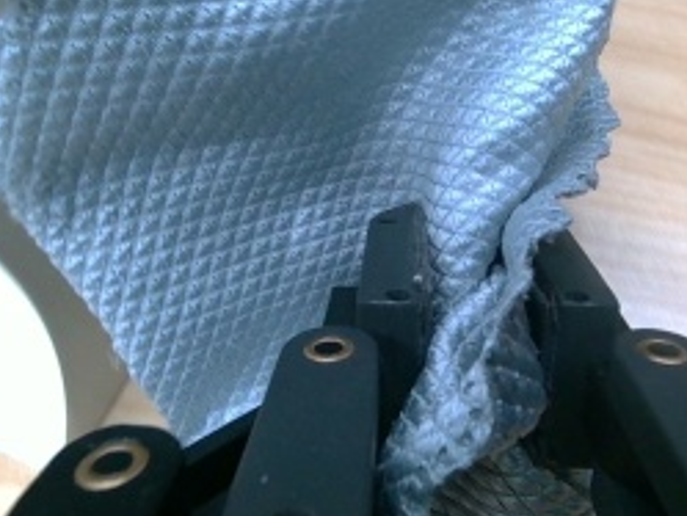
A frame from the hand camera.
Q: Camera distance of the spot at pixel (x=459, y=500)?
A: Approximately 0.083 meters
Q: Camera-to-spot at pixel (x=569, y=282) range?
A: Approximately 0.080 meters
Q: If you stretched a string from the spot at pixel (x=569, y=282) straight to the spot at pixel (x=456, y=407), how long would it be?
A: Approximately 0.024 meters
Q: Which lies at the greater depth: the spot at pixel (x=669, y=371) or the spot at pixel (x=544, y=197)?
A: The spot at pixel (x=544, y=197)
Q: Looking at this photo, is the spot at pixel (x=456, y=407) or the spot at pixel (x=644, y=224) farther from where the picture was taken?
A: The spot at pixel (x=644, y=224)
